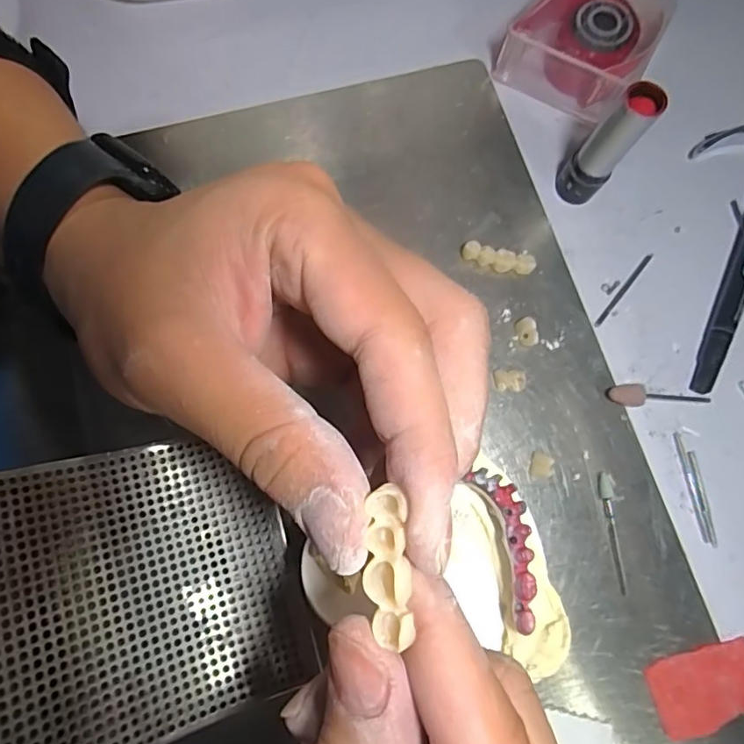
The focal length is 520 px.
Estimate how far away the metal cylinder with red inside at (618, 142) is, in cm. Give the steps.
Opposite edges: (661, 87), (561, 197)
Actual span ≈ 6.3 cm
Span in pixels = √((661 − 561)² + (197 − 87)²) = 149 px
Distance = focal length × actual span ÷ span in pixels = 520 × 6.3 ÷ 149 = 22.0 cm
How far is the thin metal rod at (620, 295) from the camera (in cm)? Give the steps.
Opposite edges: (650, 253), (595, 327)
Actual span ≈ 4.2 cm
Span in pixels = √((650 − 595)² + (327 − 253)²) = 92 px
Distance = focal length × actual span ÷ span in pixels = 520 × 4.2 ÷ 92 = 23.7 cm
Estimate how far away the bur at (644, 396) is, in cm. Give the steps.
Opposite edges: (609, 401), (706, 395)
Actual span ≈ 4.1 cm
Span in pixels = √((706 − 609)² + (401 − 395)²) = 97 px
Distance = focal length × actual span ÷ span in pixels = 520 × 4.1 ÷ 97 = 22.0 cm
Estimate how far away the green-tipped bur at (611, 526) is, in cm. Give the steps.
Opposite edges: (605, 472), (621, 594)
Actual span ≈ 4.9 cm
Span in pixels = √((621 − 605)² + (594 − 472)²) = 123 px
Distance = focal length × actual span ÷ span in pixels = 520 × 4.9 ÷ 123 = 20.7 cm
